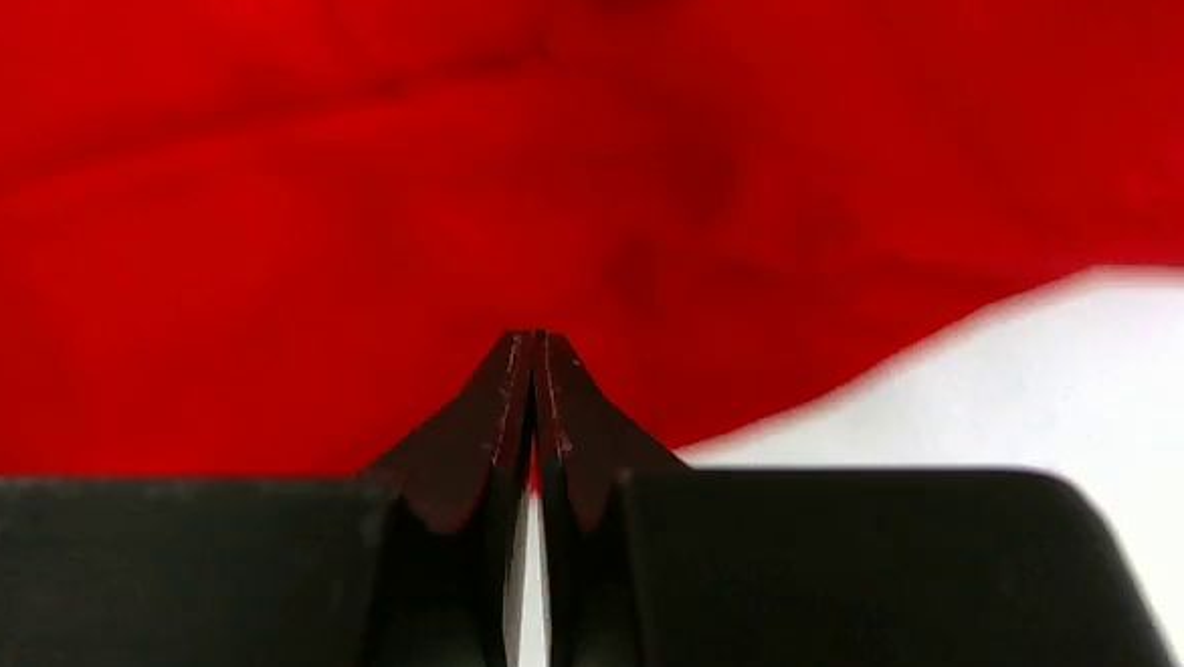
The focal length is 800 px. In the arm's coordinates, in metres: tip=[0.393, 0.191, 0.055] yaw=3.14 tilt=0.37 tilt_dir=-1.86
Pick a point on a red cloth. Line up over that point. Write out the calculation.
Red cloth: at (791, 124)
Spot straight below the gripper: (510, 224)
Offset right in the image ~ 0.063 m
Offset up in the image ~ 0.025 m
Image right, in the arm's axes = (cos(yaw), sin(yaw)) = (cos(3.14), sin(3.14)) = (-1.000, 0.002)
Image up, in the arm's axes = (-sin(yaw), cos(yaw)) = (-0.002, -1.000)
Move = offset right * image right + offset up * image up = 0.063 * (-1.000, 0.002) + 0.025 * (-0.002, -1.000) = (-0.063, -0.025) m
New position = tip + move = (0.393, 0.191) + (-0.063, -0.025) = (0.330, 0.166) m
Length of the move = sqrt((-0.063)**2 + (-0.025)**2) = 0.068 m
Lined up before moving (within 0.02 m)? 0.068 >= 0.02, so no
